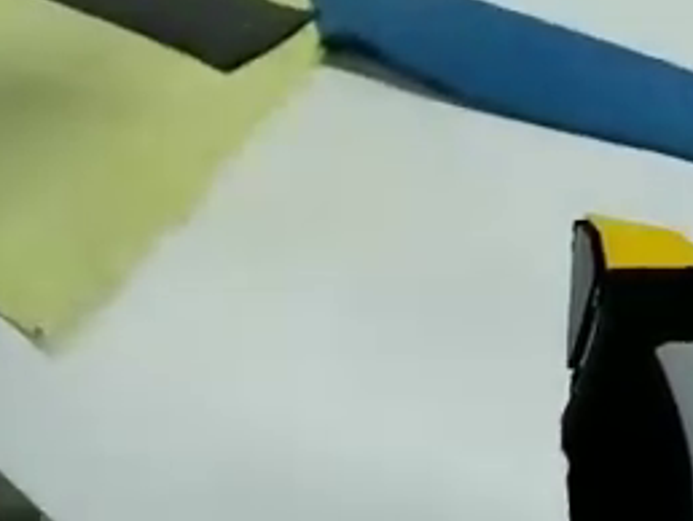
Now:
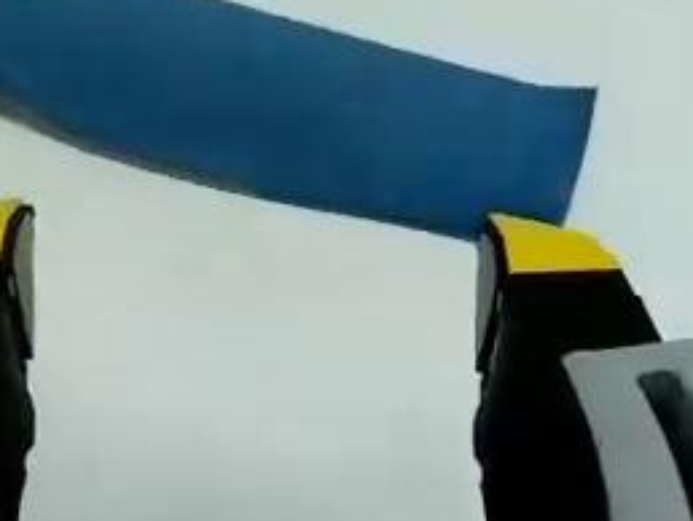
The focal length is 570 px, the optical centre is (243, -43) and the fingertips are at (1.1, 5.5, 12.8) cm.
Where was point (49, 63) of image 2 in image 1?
[400, 41]
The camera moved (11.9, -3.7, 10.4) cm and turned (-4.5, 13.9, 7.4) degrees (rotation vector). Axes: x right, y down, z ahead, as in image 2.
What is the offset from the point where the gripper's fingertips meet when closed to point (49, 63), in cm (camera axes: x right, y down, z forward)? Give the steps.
Match in image 1: (400, 41)
Lens distortion: too large to triangulate
Estimated depth ≈ 28.4 cm
Right of the camera ≈ -10.2 cm
Down from the camera ≈ 5.6 cm
Offset = (right, down, depth) - fingertips = (-10.2, 5.6, 28.4) - (1.1, 5.5, 12.8) = (-11.3, 0.1, 15.6) cm
Between the fingers? no
